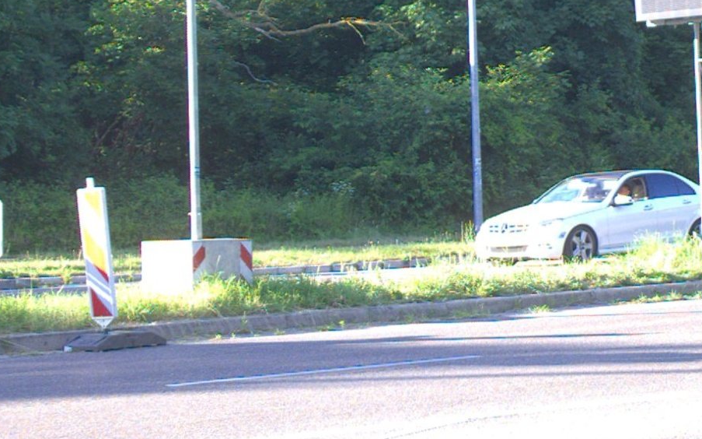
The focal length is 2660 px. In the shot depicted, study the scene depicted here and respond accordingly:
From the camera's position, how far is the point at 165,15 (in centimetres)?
5446

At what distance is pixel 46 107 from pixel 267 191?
4590mm

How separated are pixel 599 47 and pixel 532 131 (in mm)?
4661

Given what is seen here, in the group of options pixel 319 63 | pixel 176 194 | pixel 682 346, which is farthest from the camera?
pixel 319 63

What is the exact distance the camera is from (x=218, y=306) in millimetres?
22879

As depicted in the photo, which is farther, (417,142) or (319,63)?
(319,63)

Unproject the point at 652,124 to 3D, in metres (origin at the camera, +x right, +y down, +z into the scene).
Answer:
(6.59, -2.04, 58.00)

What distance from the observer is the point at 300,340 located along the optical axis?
21.6m

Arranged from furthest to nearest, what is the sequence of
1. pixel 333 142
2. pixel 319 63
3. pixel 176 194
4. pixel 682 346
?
pixel 319 63 → pixel 333 142 → pixel 176 194 → pixel 682 346

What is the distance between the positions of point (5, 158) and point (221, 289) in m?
27.4

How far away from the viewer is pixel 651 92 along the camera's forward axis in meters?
60.4

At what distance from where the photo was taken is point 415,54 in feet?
186

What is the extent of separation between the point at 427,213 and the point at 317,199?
2.73 meters

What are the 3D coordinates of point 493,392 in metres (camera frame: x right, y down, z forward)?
(0.89, 1.08, 16.66)

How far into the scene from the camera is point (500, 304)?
2480 centimetres

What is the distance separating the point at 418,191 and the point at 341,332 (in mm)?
30933

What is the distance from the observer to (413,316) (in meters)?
24.1

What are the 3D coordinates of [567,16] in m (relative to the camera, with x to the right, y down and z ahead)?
(4.78, -4.43, 58.50)

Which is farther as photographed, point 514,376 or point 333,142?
point 333,142

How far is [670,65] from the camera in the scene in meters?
63.3

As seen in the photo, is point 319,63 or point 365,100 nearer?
point 365,100

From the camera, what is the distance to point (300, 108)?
186 feet

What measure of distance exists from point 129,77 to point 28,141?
9150 mm
